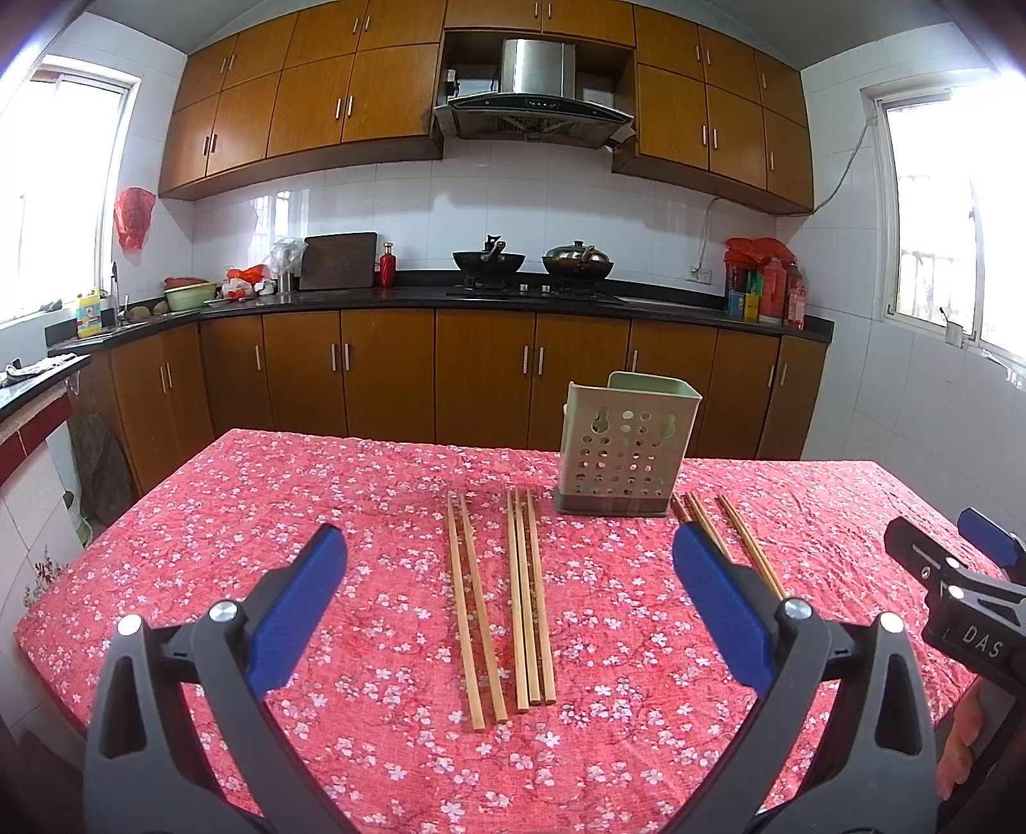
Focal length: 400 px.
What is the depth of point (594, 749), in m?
0.165
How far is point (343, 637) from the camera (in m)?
0.230
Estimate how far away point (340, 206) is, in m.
1.706
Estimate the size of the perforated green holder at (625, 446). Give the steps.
Physical span ≈ 15.5 cm
Edge pixels: (619, 517), (636, 372)
Span in the image = √((636 − 619)² + (517 − 372)²) = 146 px
